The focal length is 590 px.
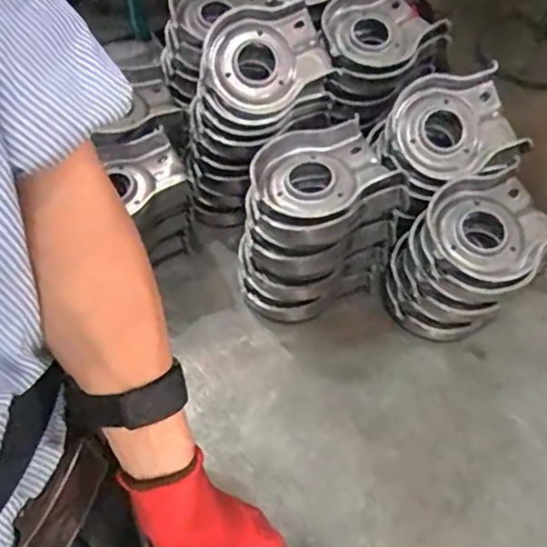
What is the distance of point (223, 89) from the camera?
579mm

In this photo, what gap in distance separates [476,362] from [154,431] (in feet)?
1.13

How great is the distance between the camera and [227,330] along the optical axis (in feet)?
1.90

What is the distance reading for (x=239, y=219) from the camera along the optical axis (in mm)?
694

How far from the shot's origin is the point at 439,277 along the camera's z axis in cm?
52.7

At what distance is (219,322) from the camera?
1.914 ft

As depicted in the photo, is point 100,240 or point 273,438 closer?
point 100,240

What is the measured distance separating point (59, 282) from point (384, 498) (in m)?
0.32

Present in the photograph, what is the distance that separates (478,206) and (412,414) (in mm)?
201

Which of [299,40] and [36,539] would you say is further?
[299,40]

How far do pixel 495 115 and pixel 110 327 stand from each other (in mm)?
453

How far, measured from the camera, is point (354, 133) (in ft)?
1.83

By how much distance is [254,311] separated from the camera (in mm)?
598

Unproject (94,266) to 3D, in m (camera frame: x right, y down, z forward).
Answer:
(-0.096, -0.004, 0.313)

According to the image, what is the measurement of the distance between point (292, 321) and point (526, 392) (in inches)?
8.94

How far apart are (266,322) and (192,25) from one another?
33.4 centimetres

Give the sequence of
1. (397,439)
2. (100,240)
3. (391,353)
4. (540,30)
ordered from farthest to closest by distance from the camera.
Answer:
1. (540,30)
2. (391,353)
3. (397,439)
4. (100,240)

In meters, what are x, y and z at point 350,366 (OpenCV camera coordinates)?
(0.073, 0.088, 0.561)

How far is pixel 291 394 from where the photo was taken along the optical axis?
1.773 ft

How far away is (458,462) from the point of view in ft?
1.65

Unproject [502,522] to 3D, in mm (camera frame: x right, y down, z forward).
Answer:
(182, 198, 474)

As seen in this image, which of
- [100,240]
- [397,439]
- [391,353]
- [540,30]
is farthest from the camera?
[540,30]

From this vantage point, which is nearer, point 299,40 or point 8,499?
point 8,499
